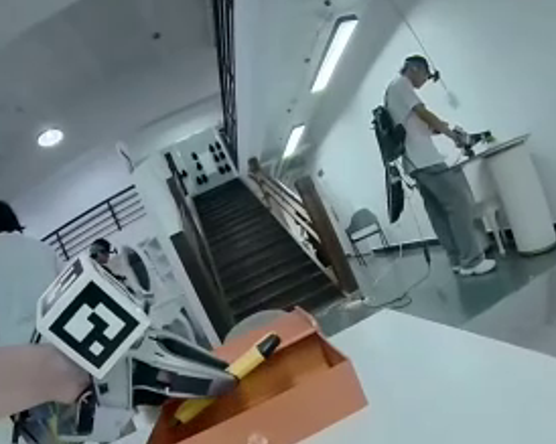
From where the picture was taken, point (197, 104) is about 8.112 m away.
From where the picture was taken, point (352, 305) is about 2.621 m away.
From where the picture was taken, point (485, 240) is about 2.306 m away.
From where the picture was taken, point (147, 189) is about 3.254 m away.
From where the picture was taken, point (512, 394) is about 0.185 m away.
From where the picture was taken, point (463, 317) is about 1.417 m away.
